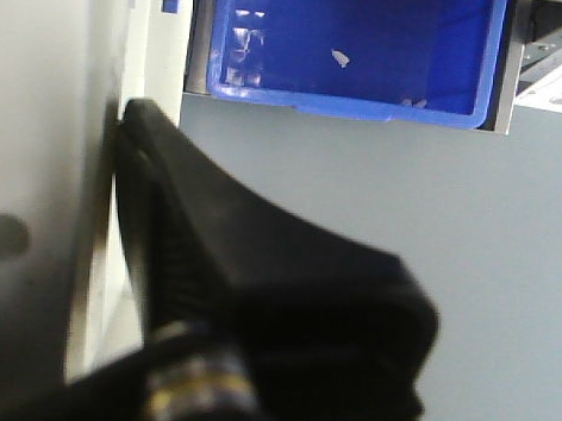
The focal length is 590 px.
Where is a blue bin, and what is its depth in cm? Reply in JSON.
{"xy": [322, 43], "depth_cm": 99.8}
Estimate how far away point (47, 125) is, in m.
0.086
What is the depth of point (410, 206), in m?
0.975
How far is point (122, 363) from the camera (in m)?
0.060
